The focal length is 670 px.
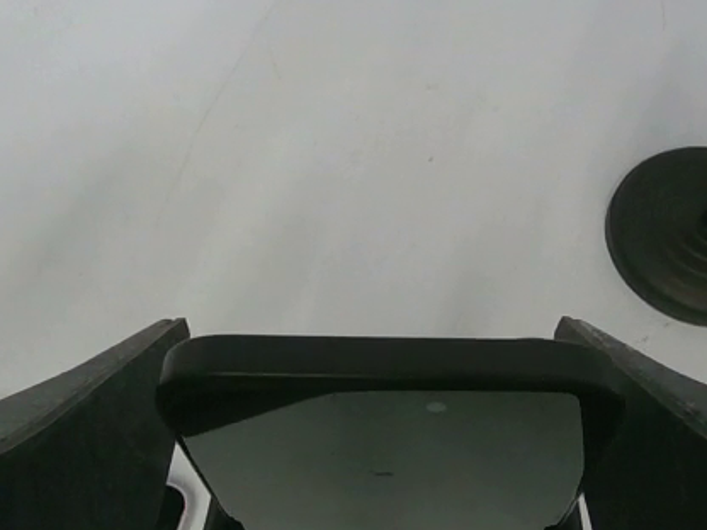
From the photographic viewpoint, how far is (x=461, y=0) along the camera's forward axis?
1.546 feet

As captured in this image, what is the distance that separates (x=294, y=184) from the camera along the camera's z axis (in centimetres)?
42.7

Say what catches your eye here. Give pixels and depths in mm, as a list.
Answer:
- black phone [384, 501]: 126 mm

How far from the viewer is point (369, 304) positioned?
391 mm

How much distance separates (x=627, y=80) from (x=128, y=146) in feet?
1.105

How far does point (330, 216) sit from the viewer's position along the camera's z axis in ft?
1.363

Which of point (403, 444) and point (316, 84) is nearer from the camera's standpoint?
point (403, 444)

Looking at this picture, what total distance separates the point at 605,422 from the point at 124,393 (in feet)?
0.258

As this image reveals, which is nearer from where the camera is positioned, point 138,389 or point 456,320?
point 138,389

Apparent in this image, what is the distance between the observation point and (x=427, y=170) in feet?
1.382

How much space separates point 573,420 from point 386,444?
0.029 meters

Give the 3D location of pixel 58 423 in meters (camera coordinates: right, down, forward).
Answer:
(-0.040, 0.022, 0.091)

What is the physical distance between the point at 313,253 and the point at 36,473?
32.4cm

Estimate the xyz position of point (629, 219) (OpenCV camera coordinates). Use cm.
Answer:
(16.2, -2.6, 38.3)

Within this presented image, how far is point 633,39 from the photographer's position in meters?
0.445

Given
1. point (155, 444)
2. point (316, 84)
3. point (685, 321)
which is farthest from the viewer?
point (316, 84)

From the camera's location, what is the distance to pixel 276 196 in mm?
425

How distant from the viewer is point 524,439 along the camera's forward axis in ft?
0.337
